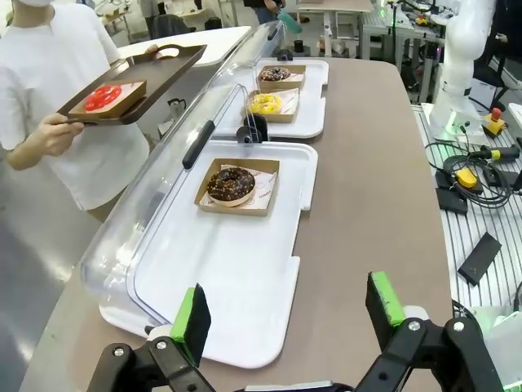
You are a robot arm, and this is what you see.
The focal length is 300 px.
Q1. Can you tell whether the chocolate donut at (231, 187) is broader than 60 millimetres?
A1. Yep.

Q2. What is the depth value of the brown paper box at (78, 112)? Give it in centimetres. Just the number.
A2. 51.2

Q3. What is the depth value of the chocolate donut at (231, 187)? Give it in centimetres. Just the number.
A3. 54.1

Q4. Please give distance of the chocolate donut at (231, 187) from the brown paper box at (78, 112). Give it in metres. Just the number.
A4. 0.359

